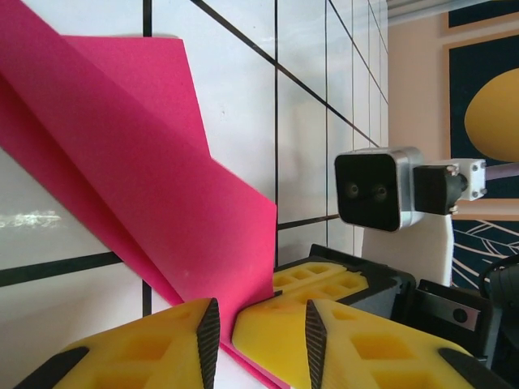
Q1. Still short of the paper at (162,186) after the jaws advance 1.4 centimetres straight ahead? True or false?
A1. True

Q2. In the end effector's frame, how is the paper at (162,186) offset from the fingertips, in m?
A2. Left 0.03 metres, up 0.03 metres, forward 0.02 metres

